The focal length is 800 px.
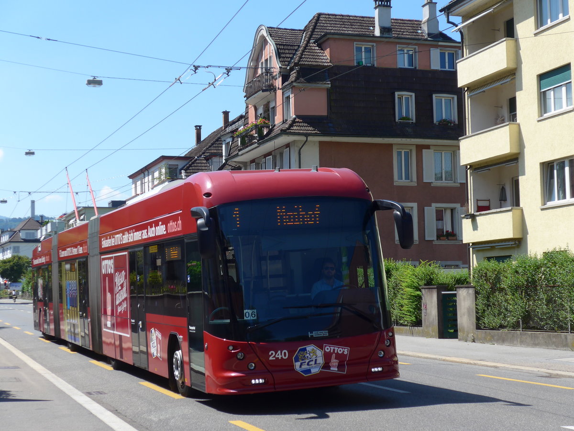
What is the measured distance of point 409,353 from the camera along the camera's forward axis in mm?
19344

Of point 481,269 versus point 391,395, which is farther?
point 481,269

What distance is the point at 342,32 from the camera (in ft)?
140

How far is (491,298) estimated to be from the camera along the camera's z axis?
848 inches

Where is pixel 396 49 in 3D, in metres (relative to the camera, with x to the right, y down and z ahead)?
(6.03, -9.13, 44.12)

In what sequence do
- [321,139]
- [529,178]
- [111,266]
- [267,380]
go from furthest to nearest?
[321,139]
[529,178]
[111,266]
[267,380]

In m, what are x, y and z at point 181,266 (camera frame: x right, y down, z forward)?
(-1.48, 0.72, 11.27)

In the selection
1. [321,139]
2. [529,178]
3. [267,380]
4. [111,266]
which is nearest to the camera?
[267,380]

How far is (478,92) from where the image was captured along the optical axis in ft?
96.2

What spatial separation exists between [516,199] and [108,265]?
18185mm

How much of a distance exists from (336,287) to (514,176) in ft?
69.5

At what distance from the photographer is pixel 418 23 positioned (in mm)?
46594

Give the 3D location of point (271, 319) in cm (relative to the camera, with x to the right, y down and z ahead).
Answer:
(-18, 123, 952)

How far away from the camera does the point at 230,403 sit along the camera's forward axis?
421 inches

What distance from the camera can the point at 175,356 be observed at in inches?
450

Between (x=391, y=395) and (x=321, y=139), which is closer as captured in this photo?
(x=391, y=395)

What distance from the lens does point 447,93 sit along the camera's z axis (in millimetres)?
44969

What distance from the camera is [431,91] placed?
44594 millimetres

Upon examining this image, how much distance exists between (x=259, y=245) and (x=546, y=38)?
18.8 m

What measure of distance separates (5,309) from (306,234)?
60.2 metres

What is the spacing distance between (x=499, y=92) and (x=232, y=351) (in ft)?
75.7

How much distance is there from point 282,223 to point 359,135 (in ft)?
106

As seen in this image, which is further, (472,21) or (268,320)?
(472,21)
